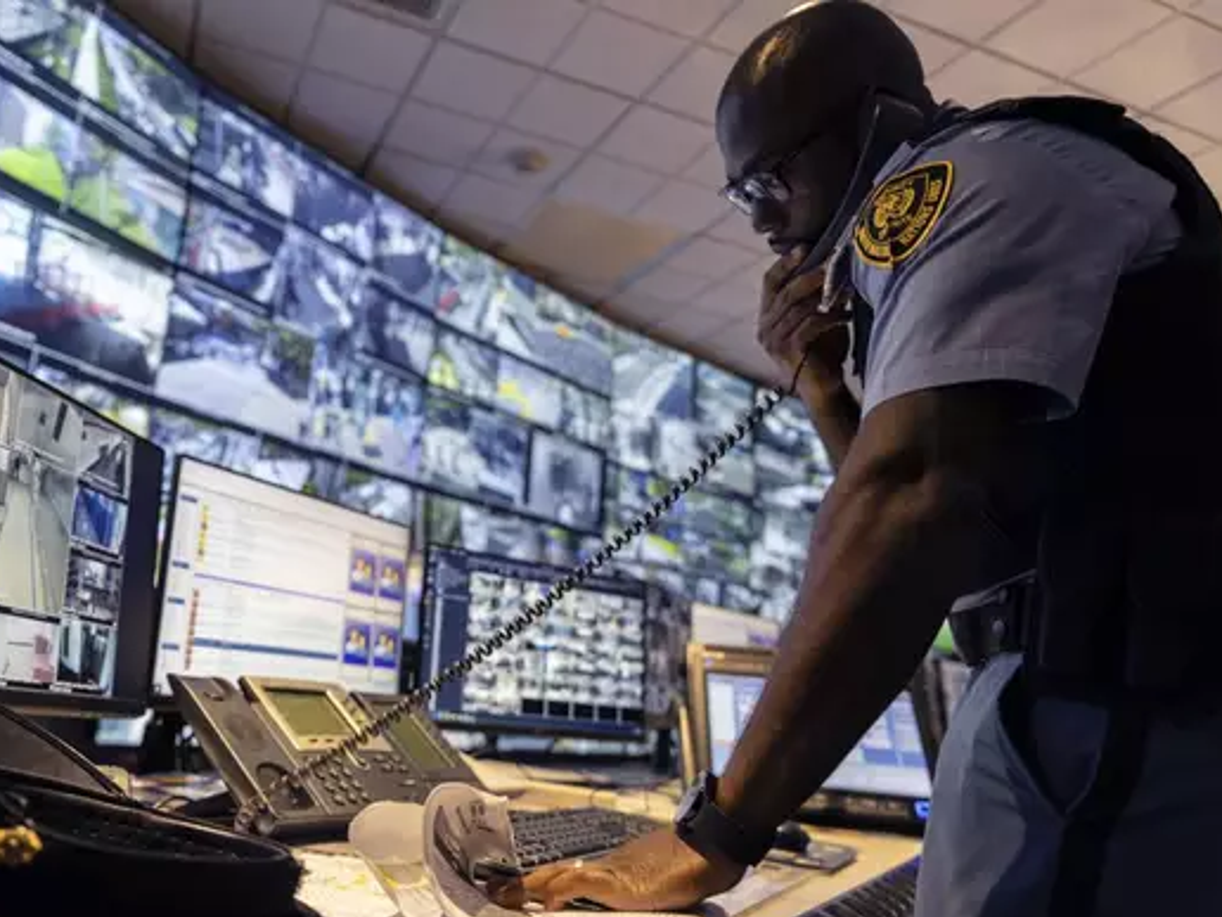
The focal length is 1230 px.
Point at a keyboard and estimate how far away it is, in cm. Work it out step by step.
Position in the image: (574, 832)
Endpoints: (515, 839), (666, 823)
Span in the image = sqrt((666 - 515)^2 + (839 - 823)^2) = 152 px
True span: about 18.3 cm
Depth = focal length * true span / span in the image = 1230 * 18.3 / 152 = 148.1 cm
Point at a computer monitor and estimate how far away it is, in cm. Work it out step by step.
Position in the image: (278, 586)
Endpoints: (166, 548), (401, 626)
Span in the image = sqrt((401 - 166)^2 + (626 - 548)^2) = 248 px
True span: about 39.3 cm
Depth = focal length * true span / span in the image = 1230 * 39.3 / 248 = 194.9 cm
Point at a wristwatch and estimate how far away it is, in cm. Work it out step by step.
Position in the image: (718, 830)
Endpoints: (680, 802), (759, 861)
Span in the image = sqrt((759 - 680)^2 + (861 - 802)^2) = 99 px
True span: about 8.0 cm
Depth = focal length * true span / span in the image = 1230 * 8.0 / 99 = 99.4 cm
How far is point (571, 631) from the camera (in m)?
2.730
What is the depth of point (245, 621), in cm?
188.6
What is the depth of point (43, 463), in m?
1.504
